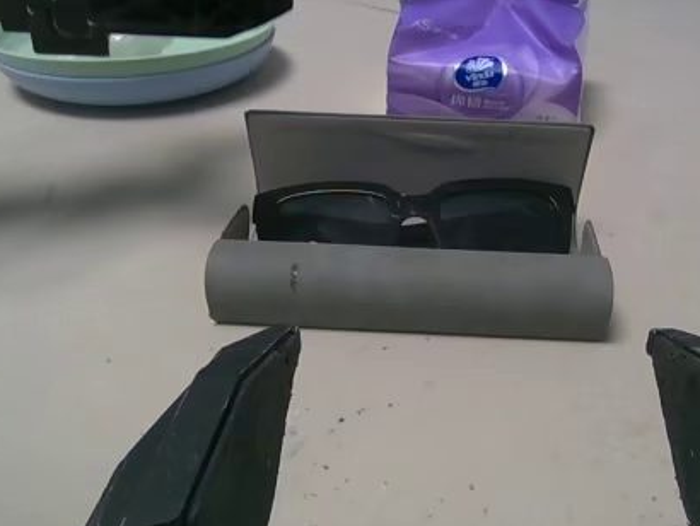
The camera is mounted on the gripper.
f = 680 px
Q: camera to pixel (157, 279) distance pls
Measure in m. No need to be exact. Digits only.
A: 0.28
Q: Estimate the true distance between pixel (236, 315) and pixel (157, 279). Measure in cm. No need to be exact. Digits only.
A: 5
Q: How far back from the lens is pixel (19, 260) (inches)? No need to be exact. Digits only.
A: 12
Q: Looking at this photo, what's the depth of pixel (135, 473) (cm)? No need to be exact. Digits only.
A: 8
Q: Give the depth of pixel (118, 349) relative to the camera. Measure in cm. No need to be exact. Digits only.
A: 25
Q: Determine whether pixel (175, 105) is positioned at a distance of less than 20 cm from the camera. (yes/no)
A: No
